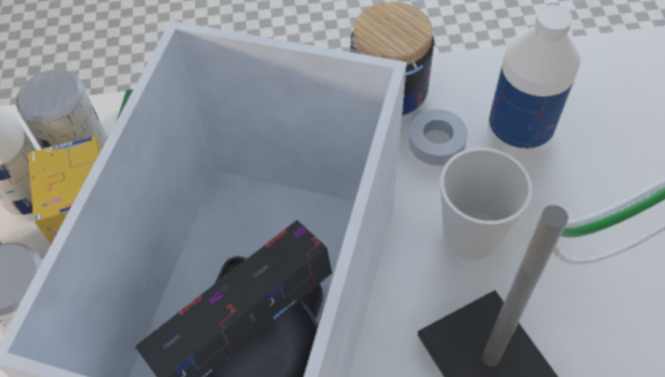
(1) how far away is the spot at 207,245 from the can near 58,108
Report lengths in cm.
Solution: Approx. 19.6 centimeters.
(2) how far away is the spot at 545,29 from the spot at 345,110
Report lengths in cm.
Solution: Approx. 19.3 centimeters.
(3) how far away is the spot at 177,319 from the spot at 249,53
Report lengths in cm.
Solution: Approx. 22.4 centimeters.
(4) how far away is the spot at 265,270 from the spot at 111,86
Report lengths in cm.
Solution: Approx. 142.0 centimeters.
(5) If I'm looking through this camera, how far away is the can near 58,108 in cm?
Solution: Approx. 68.3 centimeters.
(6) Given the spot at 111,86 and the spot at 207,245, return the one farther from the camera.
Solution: The spot at 111,86.
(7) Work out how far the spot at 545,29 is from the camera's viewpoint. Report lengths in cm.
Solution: Approx. 65.7 centimeters.
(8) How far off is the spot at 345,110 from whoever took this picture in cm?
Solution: Approx. 63.3 centimeters.
